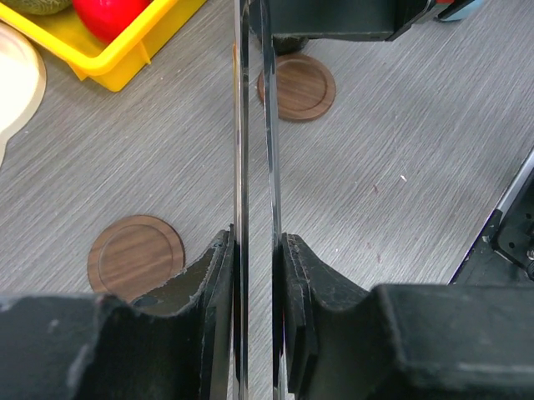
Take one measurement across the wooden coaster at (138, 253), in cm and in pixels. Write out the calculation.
True span ≈ 8.8 cm
Edge pixels: (89, 280), (175, 232)
Span in the image = sqrt((175 - 89)^2 + (280 - 232)^2) = 98 px
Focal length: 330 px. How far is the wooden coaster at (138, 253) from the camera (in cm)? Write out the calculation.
Depth = focal length * true span / span in the image = 330 * 8.8 / 98 = 29.6 cm
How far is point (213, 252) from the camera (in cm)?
11.4
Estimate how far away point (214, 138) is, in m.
0.354
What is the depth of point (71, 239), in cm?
31.3
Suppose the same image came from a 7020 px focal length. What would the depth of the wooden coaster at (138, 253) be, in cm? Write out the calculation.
Depth = focal length * true span / span in the image = 7020 * 8.8 / 98 = 630.4 cm
